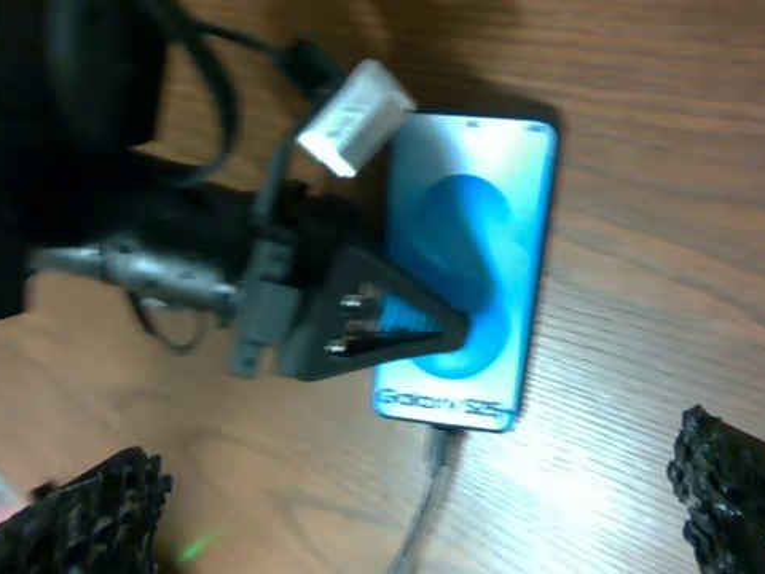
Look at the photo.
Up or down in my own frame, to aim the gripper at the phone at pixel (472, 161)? Up
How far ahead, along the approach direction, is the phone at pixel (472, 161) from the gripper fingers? 17.4cm
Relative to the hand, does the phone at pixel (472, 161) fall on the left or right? Right
